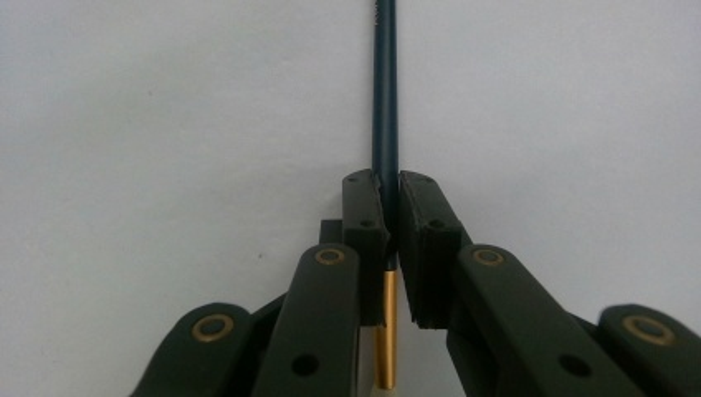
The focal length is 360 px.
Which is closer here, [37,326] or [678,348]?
[678,348]

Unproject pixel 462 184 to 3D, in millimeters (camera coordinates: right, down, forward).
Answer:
(35, -4, 112)

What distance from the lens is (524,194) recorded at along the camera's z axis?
113mm

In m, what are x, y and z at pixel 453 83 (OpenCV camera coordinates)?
(0.032, -0.036, 0.111)

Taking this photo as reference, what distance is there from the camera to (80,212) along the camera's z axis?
0.358 feet

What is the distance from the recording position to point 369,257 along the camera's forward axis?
0.075 meters

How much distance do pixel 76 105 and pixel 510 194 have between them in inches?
5.36

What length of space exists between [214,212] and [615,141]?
128 millimetres

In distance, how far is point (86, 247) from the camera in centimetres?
10.9

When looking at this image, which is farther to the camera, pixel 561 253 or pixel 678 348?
pixel 561 253

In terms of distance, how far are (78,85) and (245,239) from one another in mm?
69

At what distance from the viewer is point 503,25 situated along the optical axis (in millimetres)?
111

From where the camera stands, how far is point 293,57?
11.0 centimetres

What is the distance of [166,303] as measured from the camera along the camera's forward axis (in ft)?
0.362

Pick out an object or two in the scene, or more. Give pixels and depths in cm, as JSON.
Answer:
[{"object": "dark pencil", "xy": [384, 91], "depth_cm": 10.9}]

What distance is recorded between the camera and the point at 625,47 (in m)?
0.112

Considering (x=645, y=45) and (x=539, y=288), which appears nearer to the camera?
(x=539, y=288)

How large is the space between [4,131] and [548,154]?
0.548 ft
